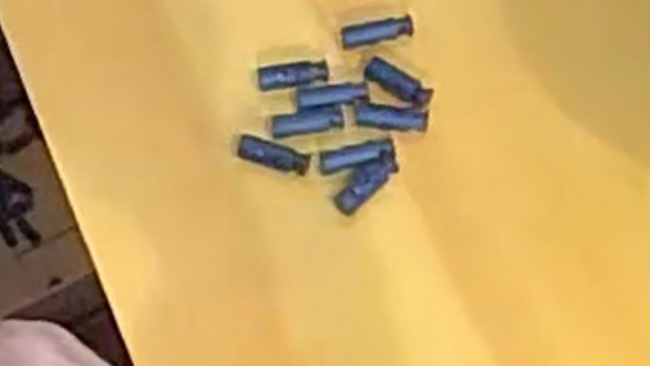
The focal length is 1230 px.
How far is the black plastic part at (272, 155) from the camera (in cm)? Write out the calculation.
Endpoints: (235, 143), (309, 167)
True size ~ 2.5 cm
Apparent size = sqrt((309 - 235)**2 + (167 - 143)**2) = 78 px
Distance = focal length * true size / apparent size = 1230 * 2.5 / 78 = 39.4 cm
